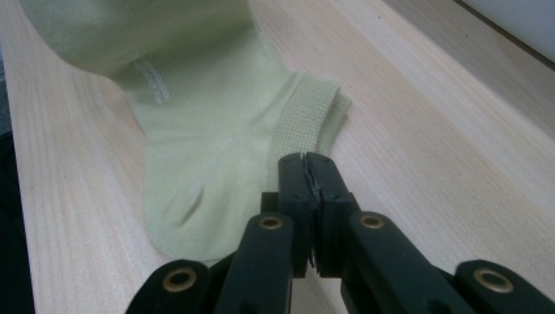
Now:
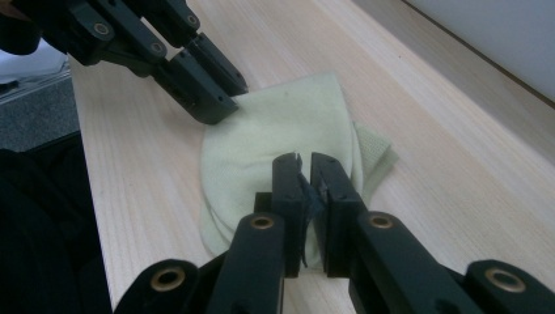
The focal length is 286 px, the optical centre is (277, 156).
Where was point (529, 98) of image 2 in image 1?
[528, 61]
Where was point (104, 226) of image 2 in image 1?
[32, 226]
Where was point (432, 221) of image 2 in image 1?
[410, 209]
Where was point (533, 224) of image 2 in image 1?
[527, 209]
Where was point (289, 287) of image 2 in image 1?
hidden
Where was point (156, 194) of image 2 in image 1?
[94, 186]
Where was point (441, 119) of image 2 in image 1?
[425, 89]
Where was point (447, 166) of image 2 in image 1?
[429, 144]
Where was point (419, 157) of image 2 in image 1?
[397, 134]
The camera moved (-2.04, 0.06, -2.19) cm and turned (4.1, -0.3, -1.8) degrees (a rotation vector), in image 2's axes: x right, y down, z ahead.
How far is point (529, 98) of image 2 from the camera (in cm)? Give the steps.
Same point in image 1: (528, 61)
Lens distortion: small
Without the rotation = (528, 61) rotated by (-4.1, 0.3, 1.8) degrees = (528, 91)
Disparity in y = 91 - 98 = -7 px, too small to triangulate
Estimated depth ~ 16.6 cm
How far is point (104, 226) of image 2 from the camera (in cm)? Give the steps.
Same point in image 1: (32, 226)
Lens distortion: small
Without the rotation = (32, 226) rotated by (-4.1, 0.3, 1.8) degrees = (27, 240)
Disparity in x = 27 - 104 = -77 px
Pixels from centre = 27 - 277 = -250 px
Depth = (focal length * move right - pixels from centre * move ahead) / disparity = (286 * (-2.04) - (-250) * (-2.19)) / (-77) = (-583.44 - 547.5) / (-77) = -1130.94 / (-77) = 14.7 cm
